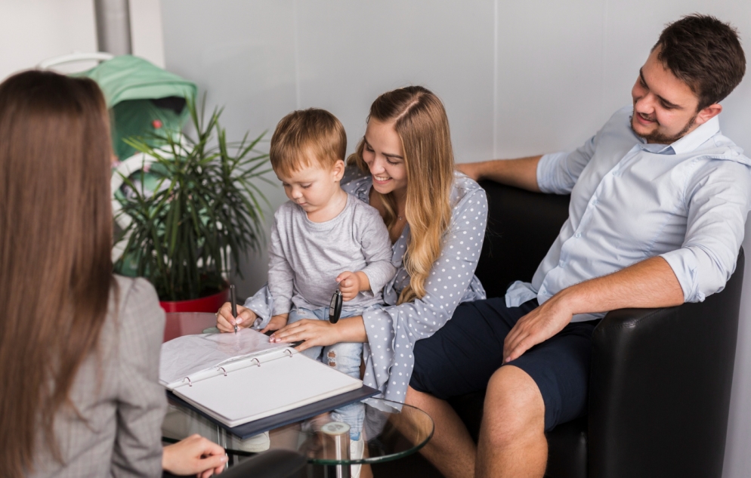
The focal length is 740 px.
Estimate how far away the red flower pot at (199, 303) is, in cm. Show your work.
Endpoints: (164, 311), (228, 297)
Real size ≈ 27.7 cm
Apparent size = √((228 − 164)² + (311 − 297)²) = 66 px
Depth = focal length × real size ÷ apparent size = 740 × 27.7 ÷ 66 = 310.6 cm
